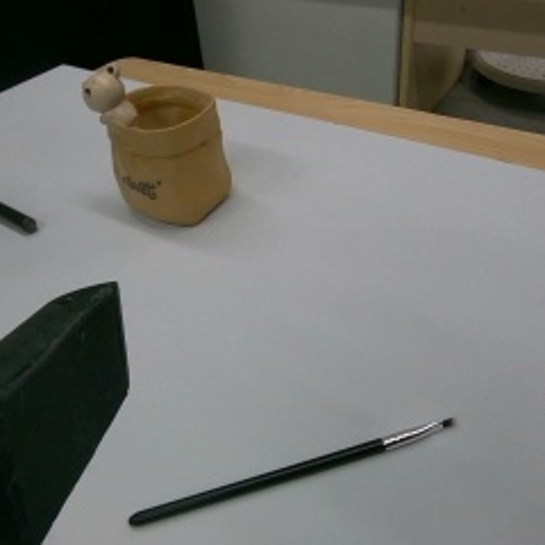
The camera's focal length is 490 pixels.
how wide would u say the tan holder cup is
Answer in mm. Digits only. Answer: 76
